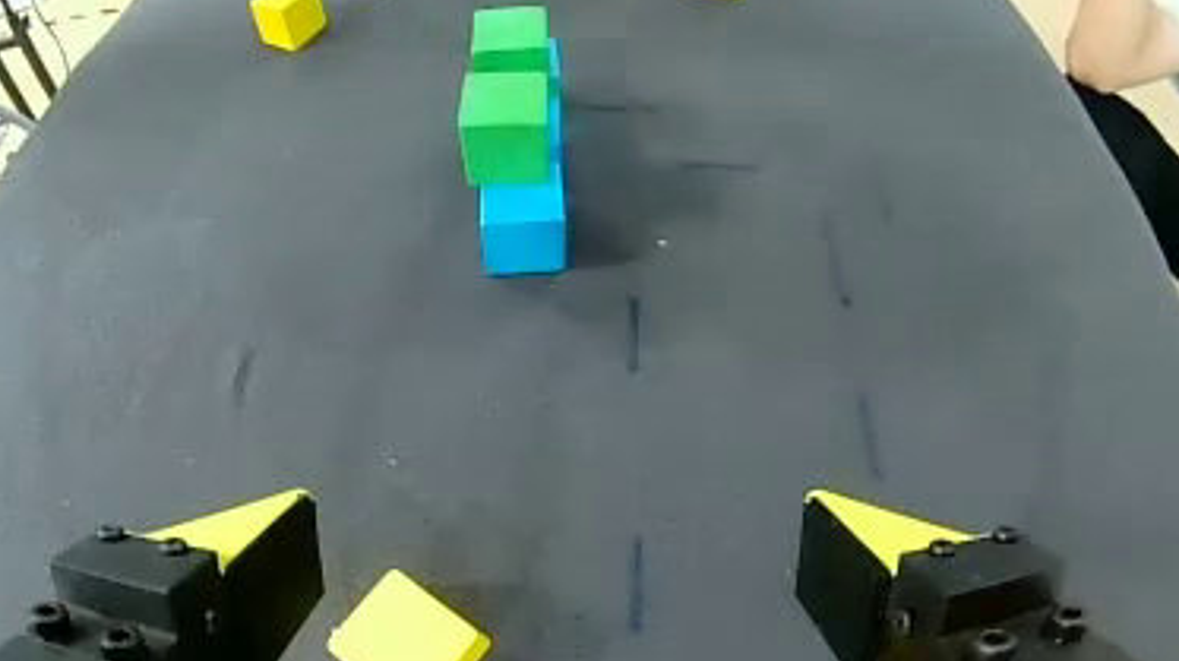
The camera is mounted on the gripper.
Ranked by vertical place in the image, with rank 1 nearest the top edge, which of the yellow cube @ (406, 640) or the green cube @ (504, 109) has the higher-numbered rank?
the yellow cube
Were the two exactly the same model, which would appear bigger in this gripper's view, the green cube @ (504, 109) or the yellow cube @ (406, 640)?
the yellow cube
